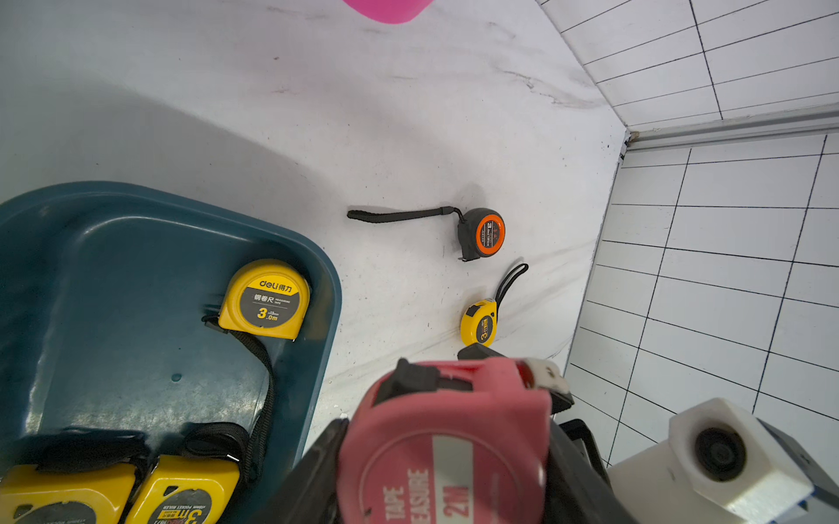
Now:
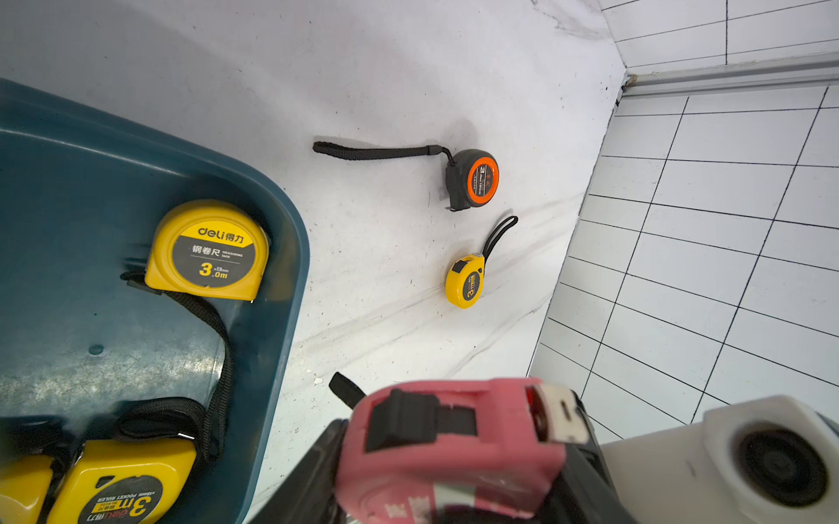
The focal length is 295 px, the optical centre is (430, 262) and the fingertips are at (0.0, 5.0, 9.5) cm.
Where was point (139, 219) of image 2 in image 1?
[217, 275]
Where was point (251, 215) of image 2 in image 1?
[298, 269]
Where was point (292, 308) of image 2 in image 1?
[326, 345]
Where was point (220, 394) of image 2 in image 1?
[262, 422]
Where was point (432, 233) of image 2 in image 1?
[447, 281]
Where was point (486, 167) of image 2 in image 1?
[492, 222]
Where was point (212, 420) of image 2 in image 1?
[253, 445]
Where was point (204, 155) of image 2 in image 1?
[264, 226]
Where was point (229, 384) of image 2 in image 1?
[270, 412]
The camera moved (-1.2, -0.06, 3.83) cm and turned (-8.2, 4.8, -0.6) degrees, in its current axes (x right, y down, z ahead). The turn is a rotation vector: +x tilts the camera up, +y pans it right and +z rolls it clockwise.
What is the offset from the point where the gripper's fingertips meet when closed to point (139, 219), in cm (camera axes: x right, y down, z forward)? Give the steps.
Same point in image 1: (217, 275)
Lens distortion: small
Corrected for the turn = (217, 275) rotated by (8.2, -4.8, 0.6) degrees = (176, 230)
Shift in x = 176 - 139 = 37 px
Pixels from centre = 176 - 430 = -254 px
Depth = (focal length * move right - pixels from centre * move ahead) / shift = (295 * (-1.2) - (-254) * 3.83) / 37 = (-354 - (-972.82)) / 37 = 618.82 / 37 = 16.7 cm
Right of the camera ~ -16.6 cm
Down from the camera ~ -2.3 cm
From the fingertips = (right, down, depth) - fingertips = (-16.6, -2.3, 16.7) - (0.0, 5.0, 9.5) = (-16.6, -7.3, 7.2) cm
Between the fingers? no
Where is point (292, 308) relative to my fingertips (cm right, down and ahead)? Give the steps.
Same point in image 1: (326, 345)
Lens distortion: small
Corrected for the turn = (326, 345) rotated by (8.2, -4.8, 0.6) degrees = (300, 302)
Shift in x = 300 - 292 = 8 px, too small to triangulate
Depth by eye ~ 17.8 cm
Right of the camera ~ -8.4 cm
Down from the camera ~ 2.6 cm
From the fingertips = (right, down, depth) - fingertips = (-8.4, 2.6, 17.8) - (0.0, 5.0, 9.5) = (-8.4, -2.4, 8.3) cm
Between the fingers? no
